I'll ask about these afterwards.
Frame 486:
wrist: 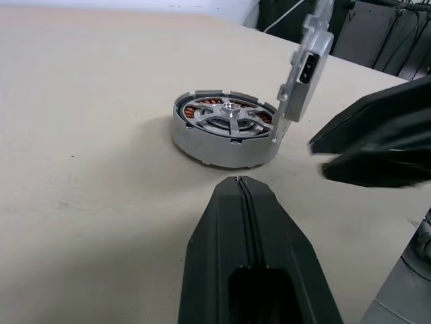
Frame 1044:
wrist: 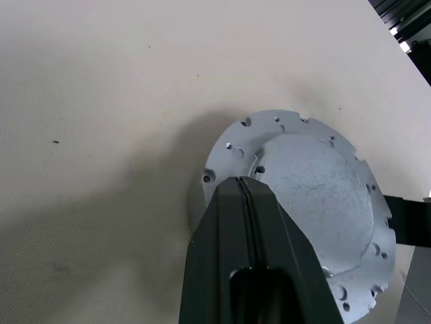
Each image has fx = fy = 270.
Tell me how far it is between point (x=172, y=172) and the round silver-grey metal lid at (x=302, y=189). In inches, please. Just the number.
2.5
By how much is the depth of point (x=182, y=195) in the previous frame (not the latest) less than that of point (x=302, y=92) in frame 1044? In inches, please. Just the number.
2.1
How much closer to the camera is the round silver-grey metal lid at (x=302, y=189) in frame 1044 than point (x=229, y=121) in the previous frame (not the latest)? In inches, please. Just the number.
3.2
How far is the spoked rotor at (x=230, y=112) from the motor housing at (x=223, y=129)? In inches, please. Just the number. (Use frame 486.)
0.7
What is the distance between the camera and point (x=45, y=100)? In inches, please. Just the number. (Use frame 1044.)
4.4
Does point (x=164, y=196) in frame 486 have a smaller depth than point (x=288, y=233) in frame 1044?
No
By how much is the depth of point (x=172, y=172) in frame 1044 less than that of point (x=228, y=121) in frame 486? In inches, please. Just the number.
2.5
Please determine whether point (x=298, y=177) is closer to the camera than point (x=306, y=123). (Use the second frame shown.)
Yes
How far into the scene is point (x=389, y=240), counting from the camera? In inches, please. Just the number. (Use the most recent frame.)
4.7
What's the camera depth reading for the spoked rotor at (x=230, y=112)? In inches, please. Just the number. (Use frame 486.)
7.9
